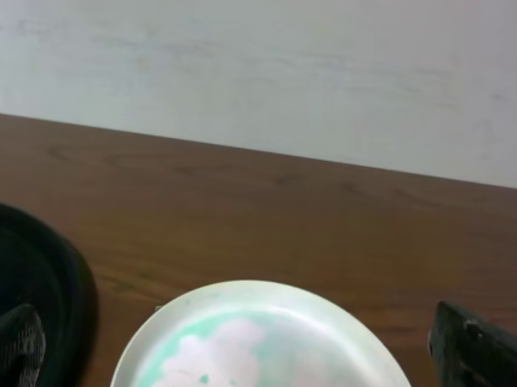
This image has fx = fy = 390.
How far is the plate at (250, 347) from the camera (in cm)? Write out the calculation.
Actual span ≈ 17.9 cm
Edge pixels: (127, 347), (384, 347)
Span in pixels = 384 - 127 = 257 px
Depth = focal length * actual span / span in pixels = 390 * 17.9 / 257 = 27.2 cm
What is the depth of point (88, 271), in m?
0.36
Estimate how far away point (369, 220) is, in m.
0.49
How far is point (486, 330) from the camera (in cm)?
7.6
